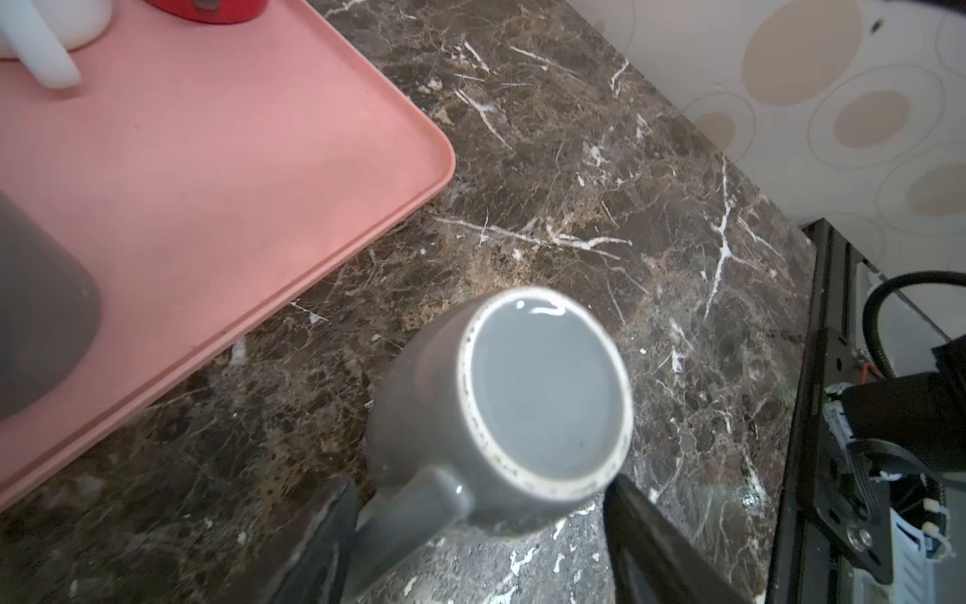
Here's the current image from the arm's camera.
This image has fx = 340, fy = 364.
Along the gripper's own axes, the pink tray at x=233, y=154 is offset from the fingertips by 13.6 centimeters left, 7.2 centimeters up and 14.5 centimeters forward.
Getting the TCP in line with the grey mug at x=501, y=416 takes 0.6 centimeters right and 2.9 centimeters up.
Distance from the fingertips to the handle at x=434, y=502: 2.1 centimeters.
